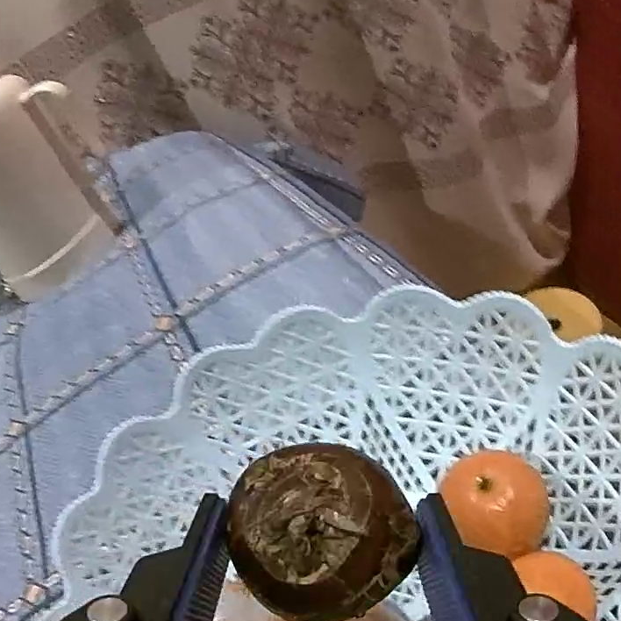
The breadth of the brown wrinkled fruit at (x=321, y=525) is about 3.8 centimetres.
Measured from the camera, the closer of the orange-yellow fruit at (x=545, y=573) and the brown wrinkled fruit at (x=321, y=525) is the brown wrinkled fruit.
The straight-line distance between the orange-yellow fruit at (x=545, y=573) and the brown wrinkled fruit at (x=321, y=525) is 7.6 centimetres.
